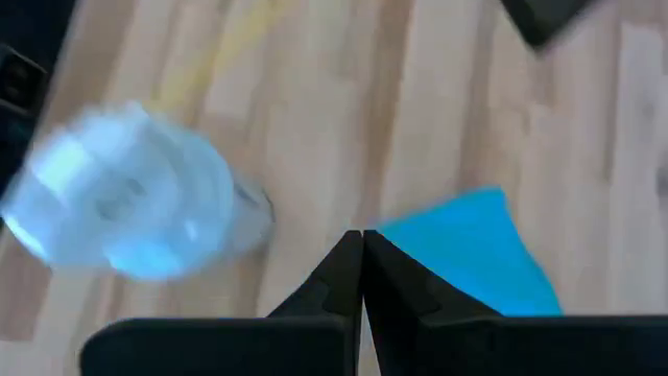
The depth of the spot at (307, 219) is 30 cm.
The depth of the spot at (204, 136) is 31 cm.
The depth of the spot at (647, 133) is 33 cm.
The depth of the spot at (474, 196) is 31 cm.
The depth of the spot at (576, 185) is 32 cm.
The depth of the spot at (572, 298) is 31 cm.
